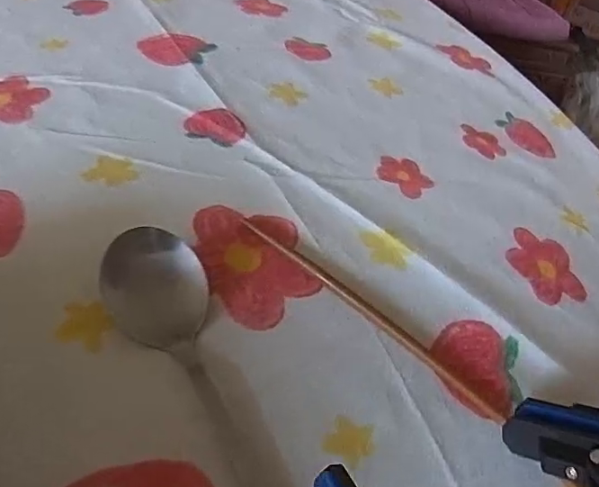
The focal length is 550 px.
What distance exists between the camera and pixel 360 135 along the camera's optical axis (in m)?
0.337

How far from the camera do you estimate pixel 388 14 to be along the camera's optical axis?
19.65 inches

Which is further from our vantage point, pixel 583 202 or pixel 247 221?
pixel 583 202

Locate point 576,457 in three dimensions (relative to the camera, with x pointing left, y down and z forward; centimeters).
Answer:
(-11.1, 7.3, 18.2)

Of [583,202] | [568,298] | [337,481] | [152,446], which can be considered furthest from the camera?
[583,202]

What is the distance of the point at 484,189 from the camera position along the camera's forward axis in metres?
0.334

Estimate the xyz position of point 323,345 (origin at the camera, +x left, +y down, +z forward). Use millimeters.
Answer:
(-10, 41, 226)

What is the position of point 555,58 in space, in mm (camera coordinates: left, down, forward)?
(-590, -422, 1101)

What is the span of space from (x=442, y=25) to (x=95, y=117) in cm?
37.6

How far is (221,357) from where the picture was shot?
0.210 meters

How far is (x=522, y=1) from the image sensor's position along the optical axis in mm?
1032

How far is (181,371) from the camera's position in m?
0.201

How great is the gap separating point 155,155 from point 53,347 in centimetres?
12.4

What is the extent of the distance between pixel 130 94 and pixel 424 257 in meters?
0.192

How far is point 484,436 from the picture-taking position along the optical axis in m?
0.216

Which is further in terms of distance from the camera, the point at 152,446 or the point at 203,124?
the point at 203,124

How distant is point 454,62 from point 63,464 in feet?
1.433

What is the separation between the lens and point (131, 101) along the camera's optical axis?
311mm

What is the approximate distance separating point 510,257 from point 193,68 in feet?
0.740

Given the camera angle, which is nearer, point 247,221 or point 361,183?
point 247,221

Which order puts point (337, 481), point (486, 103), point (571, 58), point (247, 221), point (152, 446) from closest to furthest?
point (337, 481) < point (152, 446) < point (247, 221) < point (486, 103) < point (571, 58)

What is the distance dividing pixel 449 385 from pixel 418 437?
0.031 meters

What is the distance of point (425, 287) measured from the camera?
26.3 cm
